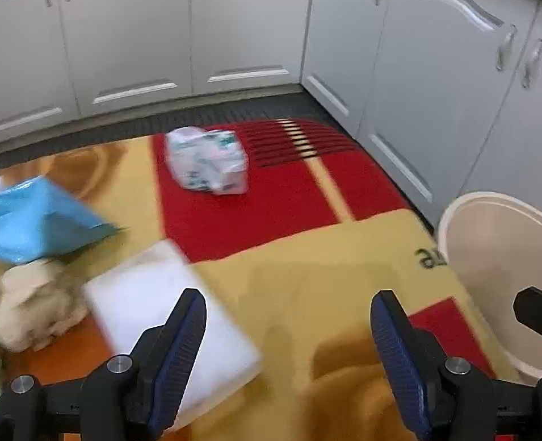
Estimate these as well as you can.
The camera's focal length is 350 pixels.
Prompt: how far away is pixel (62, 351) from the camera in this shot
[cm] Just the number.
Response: 16.7

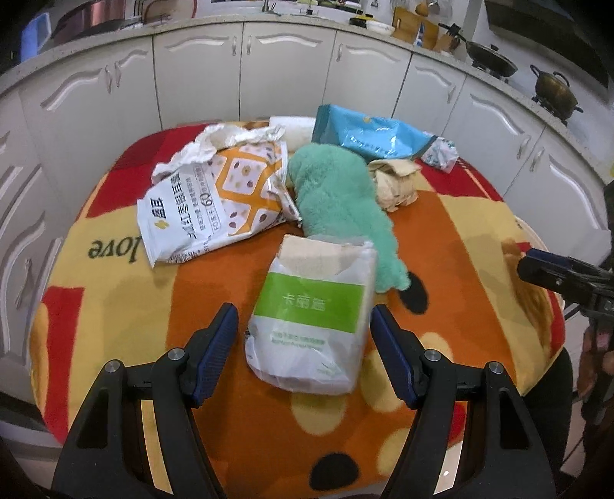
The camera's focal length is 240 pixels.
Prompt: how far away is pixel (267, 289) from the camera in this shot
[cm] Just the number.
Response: 11.4

